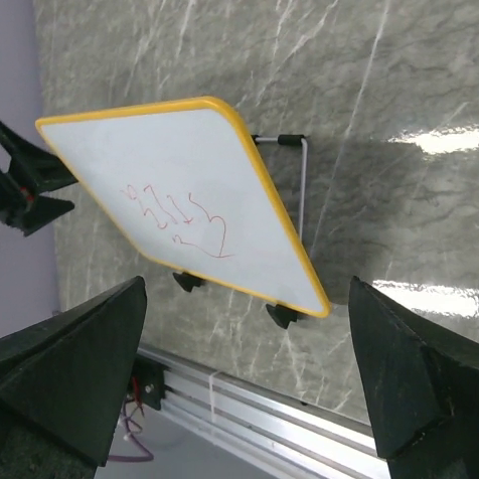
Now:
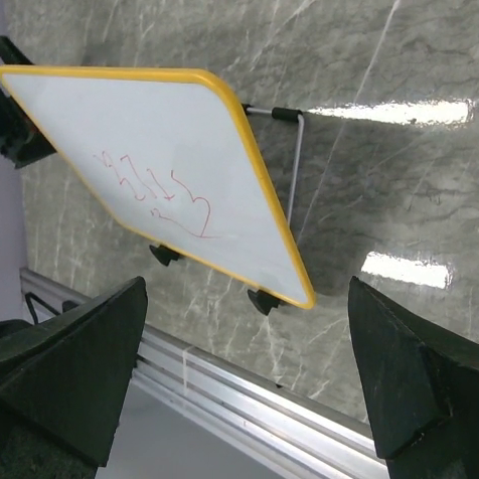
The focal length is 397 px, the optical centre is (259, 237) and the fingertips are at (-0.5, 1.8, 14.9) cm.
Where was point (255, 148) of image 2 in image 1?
[260, 160]
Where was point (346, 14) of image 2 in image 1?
[337, 47]
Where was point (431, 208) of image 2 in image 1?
[430, 210]
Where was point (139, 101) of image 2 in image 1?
[158, 132]
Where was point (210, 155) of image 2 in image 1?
[222, 173]
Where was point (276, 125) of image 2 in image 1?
[282, 150]
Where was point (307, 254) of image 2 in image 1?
[320, 266]
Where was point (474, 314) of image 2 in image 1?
out of view
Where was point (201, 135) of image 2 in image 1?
[212, 155]
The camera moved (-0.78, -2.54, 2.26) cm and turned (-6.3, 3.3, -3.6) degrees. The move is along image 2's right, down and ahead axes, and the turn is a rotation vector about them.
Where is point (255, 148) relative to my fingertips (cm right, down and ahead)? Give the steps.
In image 1: (260, 160)
Lens distortion: small
Corrected for the turn = (260, 160) rotated by (6.3, -3.3, 3.6) degrees = (243, 113)
Shift in y = 113 − 148 = -35 px
Pixels from centre = 113 − 237 = -124 px
Depth = (focal length × move down − pixels from centre × move ahead) / shift = (397 × (-2.54) − (-124) × 2.26) / (-35) = (-1008.38 − (-280.24)) / (-35) = -728.14 / (-35) = 20.8 cm
Right of the camera = (x − centre x) × depth / focal length = (255 − 259) × 20.8 / 397 = -0.2 cm
Down from the camera = (y − centre y) × depth / focal length = (148 − 237) × 20.8 / 397 = -4.7 cm
Offset = (right, down, depth) − fingertips = (-0.2, -4.7, 20.8) − (-0.5, 1.8, 14.9) = (0.3, -6.5, 5.9) cm
Would the fingertips close on that exact spot? no
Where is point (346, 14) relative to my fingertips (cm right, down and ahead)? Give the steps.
In image 1: (337, 47)
Lens distortion: small
Corrected for the turn = (337, 47) rotated by (6.3, -3.3, 3.6) degrees = (331, -2)
Shift in y = -2 − 14 = -16 px
Pixels from centre = -2 − 237 = -239 px
Depth = (focal length × move down − pixels from centre × move ahead) / shift = (397 × (-2.54) − (-239) × 2.26) / (-16) = (-1008.38 − (-540.14)) / (-16) = -468.24 / (-16) = 29.3 cm
Right of the camera ≈ 6.5 cm
Down from the camera ≈ -16.6 cm
Offset = (right, down, depth) − fingertips = (6.5, -16.6, 29.3) − (-0.5, 1.8, 14.9) = (7.0, -18.4, 14.4) cm
Would the fingertips close on that exact spot? no
